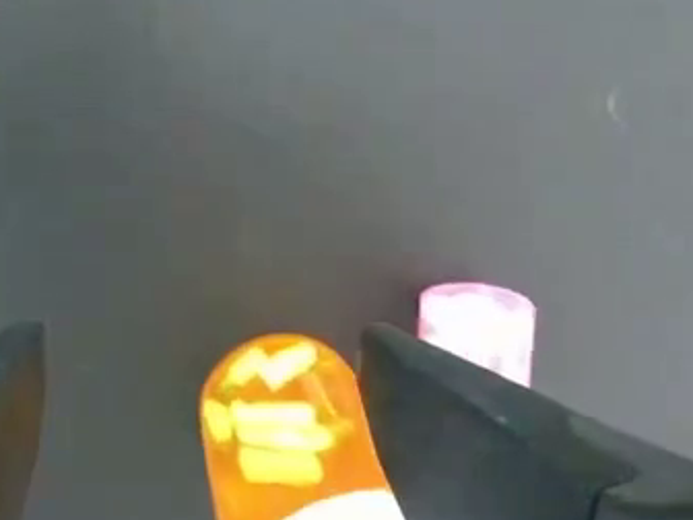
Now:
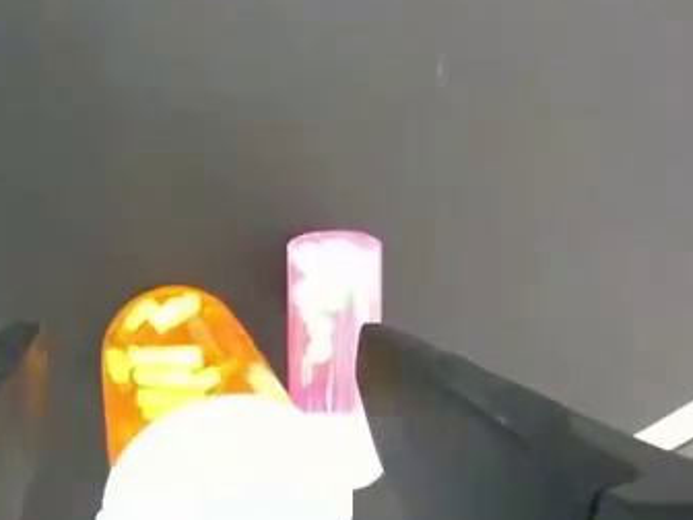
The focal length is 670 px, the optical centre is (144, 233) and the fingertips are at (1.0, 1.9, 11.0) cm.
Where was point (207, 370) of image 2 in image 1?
[319, 430]
